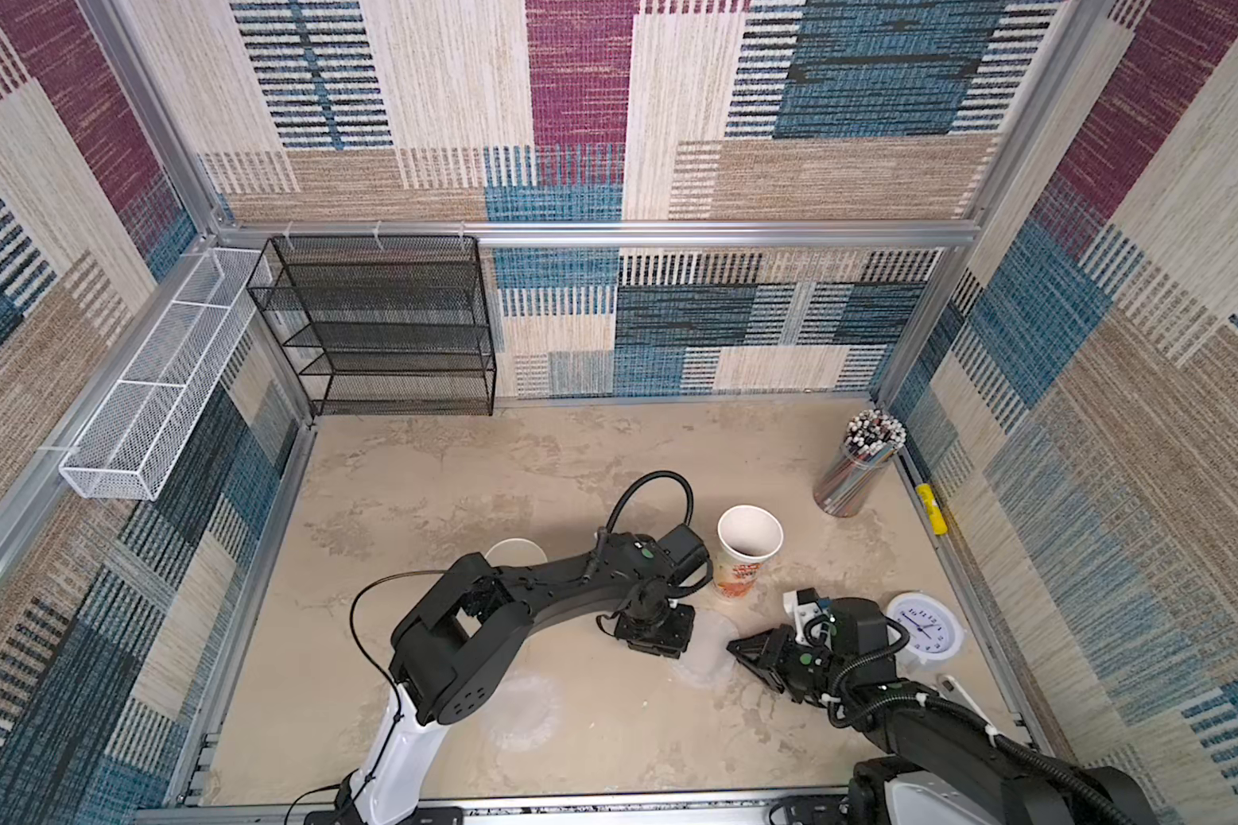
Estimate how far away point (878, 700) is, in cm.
64.4
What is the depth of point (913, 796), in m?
0.612
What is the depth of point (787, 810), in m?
0.765
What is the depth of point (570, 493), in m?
1.090
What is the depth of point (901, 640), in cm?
71.4
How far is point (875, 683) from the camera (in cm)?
69.1
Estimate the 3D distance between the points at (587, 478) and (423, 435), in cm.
34.0
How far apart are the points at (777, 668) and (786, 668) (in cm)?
2.2
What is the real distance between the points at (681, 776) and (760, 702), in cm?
15.6
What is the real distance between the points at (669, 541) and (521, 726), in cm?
33.9
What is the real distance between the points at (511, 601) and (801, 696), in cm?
49.9
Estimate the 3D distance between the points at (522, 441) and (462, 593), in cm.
66.5
